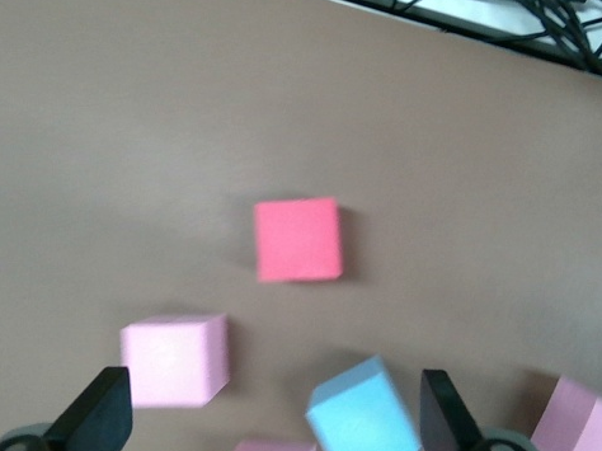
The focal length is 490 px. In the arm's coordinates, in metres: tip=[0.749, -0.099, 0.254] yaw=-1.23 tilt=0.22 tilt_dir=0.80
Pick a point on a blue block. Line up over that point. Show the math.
Blue block: at (363, 422)
Spot straight below the gripper: (325, 316)
Offset right in the picture ≈ 0.030 m
Offset up in the picture ≈ -0.070 m
Picture right, in the arm's axes = (cos(yaw), sin(yaw)) = (cos(-1.23), sin(-1.23)) = (0.334, -0.942)
Picture up, in the arm's axes = (-sin(yaw), cos(yaw)) = (0.942, 0.334)
Move = offset right × picture right + offset up × picture up = 0.030 × (0.334, -0.942) + (-0.070) × (0.942, 0.334) = (-0.056, -0.052) m
Goal = tip + move = (0.749, -0.099) + (-0.056, -0.052) = (0.693, -0.151) m
Distance to move = √((-0.056)² + (-0.052)²) = 0.076 m
Lined up before moving (within 0.02 m)? 0.076 ≥ 0.02, so no
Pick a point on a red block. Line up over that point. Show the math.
Red block: at (299, 238)
Spot straight below the gripper: (325, 316)
Offset right in the picture ≈ -0.015 m
Offset up in the picture ≈ 0.064 m
Picture right, in the arm's axes = (cos(yaw), sin(yaw)) = (cos(-1.23), sin(-1.23)) = (0.334, -0.942)
Picture up, in the arm's axes = (-sin(yaw), cos(yaw)) = (0.942, 0.334)
Move = offset right × picture right + offset up × picture up = -0.015 × (0.334, -0.942) + 0.064 × (0.942, 0.334) = (0.055, 0.036) m
Goal = tip + move = (0.749, -0.099) + (0.055, 0.036) = (0.804, -0.063) m
Distance to move = √(0.055² + 0.036²) = 0.066 m
Lined up before moving (within 0.02 m)? 0.066 ≥ 0.02, so no
